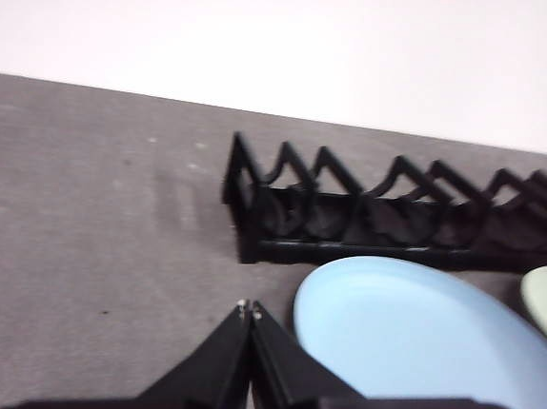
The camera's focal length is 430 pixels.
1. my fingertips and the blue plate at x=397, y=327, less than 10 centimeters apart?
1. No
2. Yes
1
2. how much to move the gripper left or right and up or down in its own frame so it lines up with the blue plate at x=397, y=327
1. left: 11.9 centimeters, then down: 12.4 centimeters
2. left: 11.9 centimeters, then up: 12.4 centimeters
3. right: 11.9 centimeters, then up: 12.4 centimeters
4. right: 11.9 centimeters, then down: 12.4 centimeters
4
